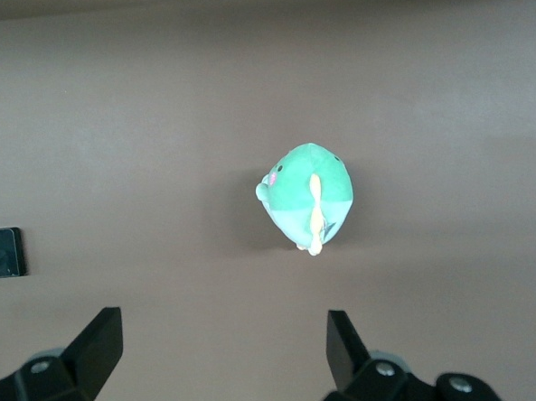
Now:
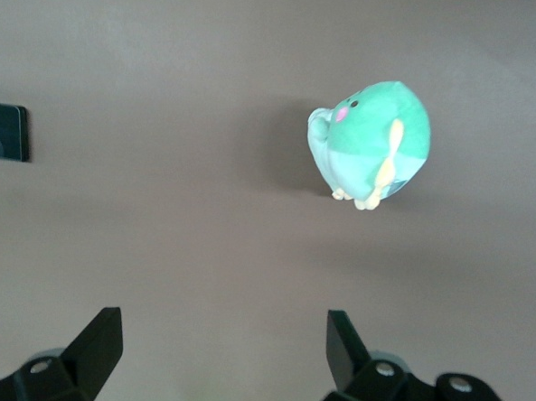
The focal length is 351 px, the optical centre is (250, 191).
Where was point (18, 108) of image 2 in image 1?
[12, 230]
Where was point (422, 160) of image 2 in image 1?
[348, 201]
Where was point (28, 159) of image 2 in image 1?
[25, 272]
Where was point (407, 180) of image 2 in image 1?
[338, 221]
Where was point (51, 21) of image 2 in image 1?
[33, 152]
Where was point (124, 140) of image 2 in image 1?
[106, 238]
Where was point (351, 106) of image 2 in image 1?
[278, 170]
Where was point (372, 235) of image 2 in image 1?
[347, 276]
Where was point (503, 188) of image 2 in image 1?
[451, 207]
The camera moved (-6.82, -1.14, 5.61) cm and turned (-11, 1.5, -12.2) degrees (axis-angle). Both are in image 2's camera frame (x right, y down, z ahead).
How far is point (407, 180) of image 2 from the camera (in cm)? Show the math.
In image 1: (338, 221)
Lens distortion: small
With the camera's turn undone = (338, 221) rotated by (11, -1.5, 12.2) degrees = (327, 171)
Parallax in x = 327 - 407 = -80 px
Pixels from centre = 327 - 250 = 77 px
Depth = (focal length * move right - pixels from centre * move ahead) / parallax = (351 * (-6.82) - 77 * 5.61) / (-80) = (-2393.82 - 431.97) / (-80) = -2825.79 / (-80) = 35.3 cm
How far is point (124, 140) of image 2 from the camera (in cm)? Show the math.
In image 1: (106, 238)
Lens distortion: small
With the camera's turn undone = (106, 238) rotated by (11, -1.5, 12.2) degrees = (95, 138)
Parallax in x = 95 - 124 = -29 px
Pixels from centre = 95 - 250 = -155 px
Depth = (focal length * move right - pixels from centre * move ahead) / parallax = (351 * (-6.82) - (-155) * 5.61) / (-29) = (-2393.82 - (-869.55)) / (-29) = -1524.27 / (-29) = 52.6 cm
